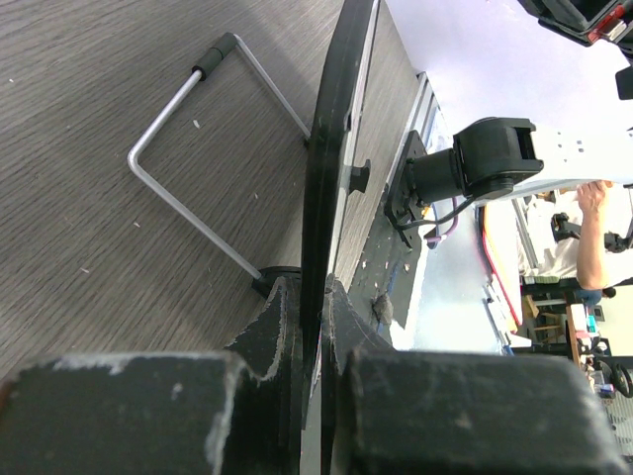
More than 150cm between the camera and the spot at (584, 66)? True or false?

false

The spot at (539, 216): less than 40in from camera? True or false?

false

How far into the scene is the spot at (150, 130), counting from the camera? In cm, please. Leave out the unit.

21.0

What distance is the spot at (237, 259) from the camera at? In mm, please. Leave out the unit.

245

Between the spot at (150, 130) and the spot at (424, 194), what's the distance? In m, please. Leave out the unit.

0.372

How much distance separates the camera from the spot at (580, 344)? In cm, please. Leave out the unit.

263.5

